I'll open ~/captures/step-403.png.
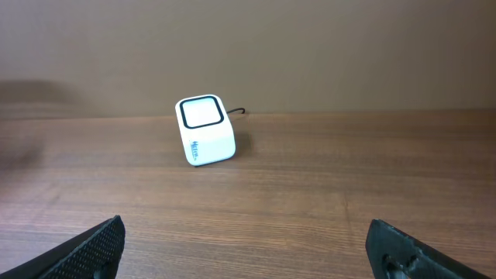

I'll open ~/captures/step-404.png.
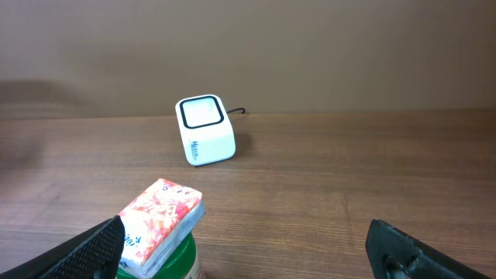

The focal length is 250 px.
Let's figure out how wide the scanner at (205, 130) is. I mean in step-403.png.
About 8.7 cm across.
